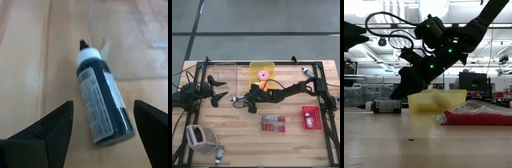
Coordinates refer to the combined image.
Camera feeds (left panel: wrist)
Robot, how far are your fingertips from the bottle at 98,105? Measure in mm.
16 mm

